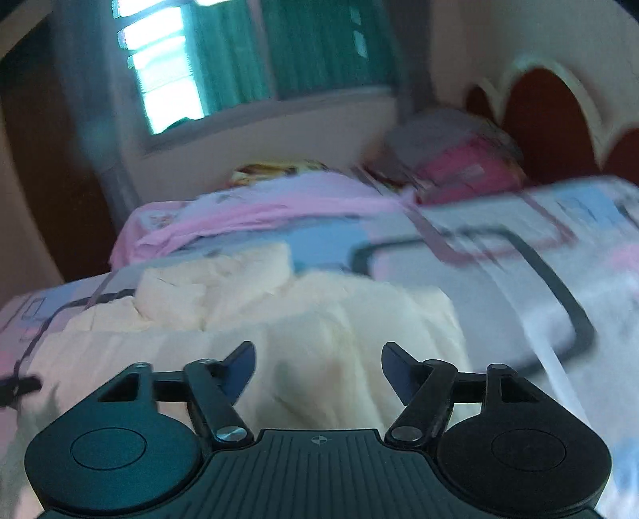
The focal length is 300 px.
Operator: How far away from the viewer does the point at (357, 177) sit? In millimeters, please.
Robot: 1502
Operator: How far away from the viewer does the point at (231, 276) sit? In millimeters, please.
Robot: 330
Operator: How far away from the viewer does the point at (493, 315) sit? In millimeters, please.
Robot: 263
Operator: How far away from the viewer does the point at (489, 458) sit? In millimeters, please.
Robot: 44
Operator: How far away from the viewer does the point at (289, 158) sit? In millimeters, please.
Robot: 1641
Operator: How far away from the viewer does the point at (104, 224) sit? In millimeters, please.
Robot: 1596
